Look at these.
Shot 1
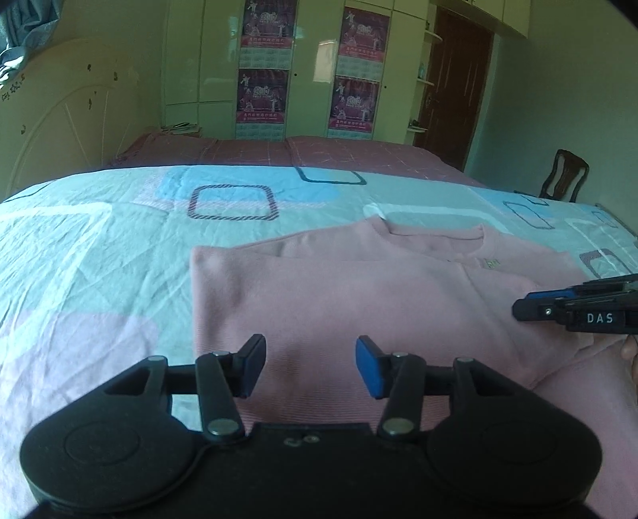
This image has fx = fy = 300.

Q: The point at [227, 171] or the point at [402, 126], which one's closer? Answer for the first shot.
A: point at [227, 171]
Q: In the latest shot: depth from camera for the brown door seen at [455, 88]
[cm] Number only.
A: 259.2
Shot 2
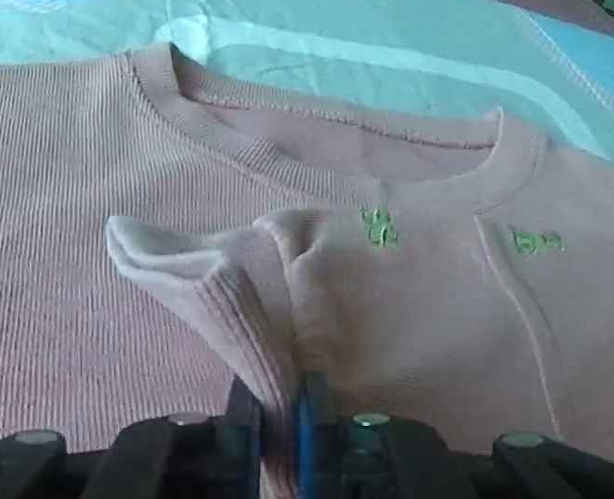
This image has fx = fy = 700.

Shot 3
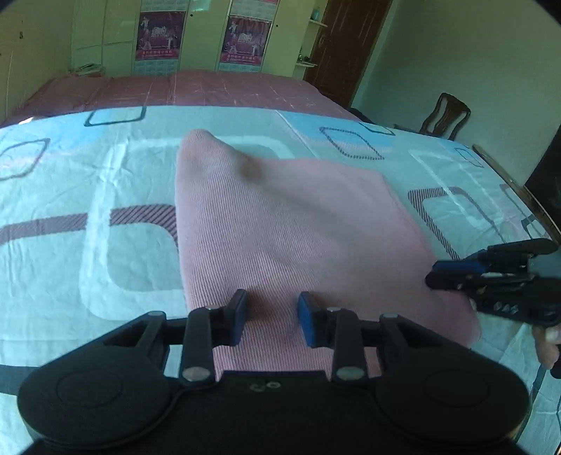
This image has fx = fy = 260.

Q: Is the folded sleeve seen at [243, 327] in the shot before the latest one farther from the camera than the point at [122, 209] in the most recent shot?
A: Nope.
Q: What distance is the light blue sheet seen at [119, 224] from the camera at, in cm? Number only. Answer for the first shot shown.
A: 27.8
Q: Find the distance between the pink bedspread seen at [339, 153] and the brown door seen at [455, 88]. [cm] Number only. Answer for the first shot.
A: 233.3
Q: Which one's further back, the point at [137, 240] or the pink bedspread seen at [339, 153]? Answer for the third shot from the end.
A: pink bedspread seen at [339, 153]
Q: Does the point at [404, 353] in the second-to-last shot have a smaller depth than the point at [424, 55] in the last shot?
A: Yep.
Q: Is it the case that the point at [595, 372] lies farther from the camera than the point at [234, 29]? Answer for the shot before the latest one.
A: Nope.
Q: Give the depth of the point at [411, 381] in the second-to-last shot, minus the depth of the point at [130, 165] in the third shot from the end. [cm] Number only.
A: -90.2
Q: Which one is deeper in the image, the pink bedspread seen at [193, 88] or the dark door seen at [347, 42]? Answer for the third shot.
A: dark door
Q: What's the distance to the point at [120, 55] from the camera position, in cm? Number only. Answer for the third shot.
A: 150.8
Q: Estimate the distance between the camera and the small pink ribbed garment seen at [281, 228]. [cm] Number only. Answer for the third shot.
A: 19.7
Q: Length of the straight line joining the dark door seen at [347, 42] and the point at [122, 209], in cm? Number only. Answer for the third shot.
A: 340.7
